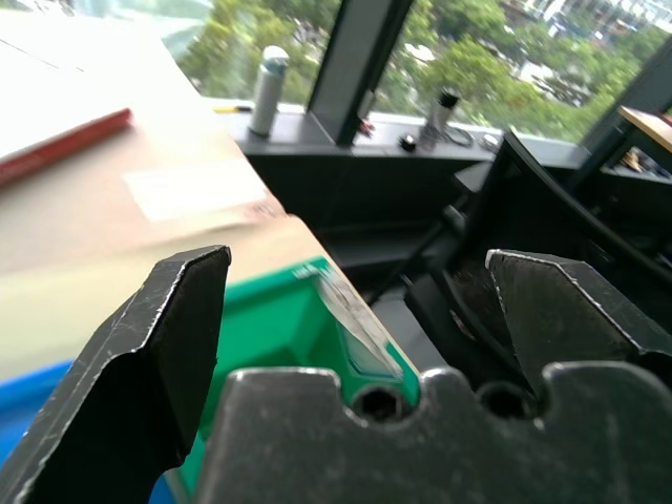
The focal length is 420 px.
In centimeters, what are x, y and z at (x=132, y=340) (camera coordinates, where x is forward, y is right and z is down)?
(6.0, -2.9, 1.3)

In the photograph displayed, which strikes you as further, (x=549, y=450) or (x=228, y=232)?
(x=228, y=232)

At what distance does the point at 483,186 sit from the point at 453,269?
187 mm

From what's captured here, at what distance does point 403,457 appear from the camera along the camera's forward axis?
44 mm

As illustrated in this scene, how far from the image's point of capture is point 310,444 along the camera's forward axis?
1.80 inches

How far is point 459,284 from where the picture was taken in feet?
2.89

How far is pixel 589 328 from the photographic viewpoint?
0.07 meters

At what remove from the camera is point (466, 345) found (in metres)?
0.86

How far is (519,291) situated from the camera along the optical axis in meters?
0.09

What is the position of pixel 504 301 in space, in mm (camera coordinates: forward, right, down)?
(99, 42, 12)

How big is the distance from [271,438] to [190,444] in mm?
33

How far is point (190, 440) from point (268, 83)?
0.94 meters

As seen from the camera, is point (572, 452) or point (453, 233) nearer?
point (572, 452)

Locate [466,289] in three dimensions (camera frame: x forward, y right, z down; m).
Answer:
(0.871, 0.287, 0.079)

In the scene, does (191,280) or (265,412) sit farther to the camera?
(191,280)

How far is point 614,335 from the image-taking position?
0.205ft

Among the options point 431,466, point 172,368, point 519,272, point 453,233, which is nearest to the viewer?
point 431,466

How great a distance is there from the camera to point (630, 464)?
1.70 inches

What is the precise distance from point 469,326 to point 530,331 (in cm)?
81.1

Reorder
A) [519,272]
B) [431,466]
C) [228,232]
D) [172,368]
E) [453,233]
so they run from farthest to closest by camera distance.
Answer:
[453,233]
[228,232]
[519,272]
[172,368]
[431,466]

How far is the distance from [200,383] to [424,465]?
0.05m

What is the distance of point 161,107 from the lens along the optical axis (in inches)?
19.87

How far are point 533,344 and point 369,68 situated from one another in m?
1.00
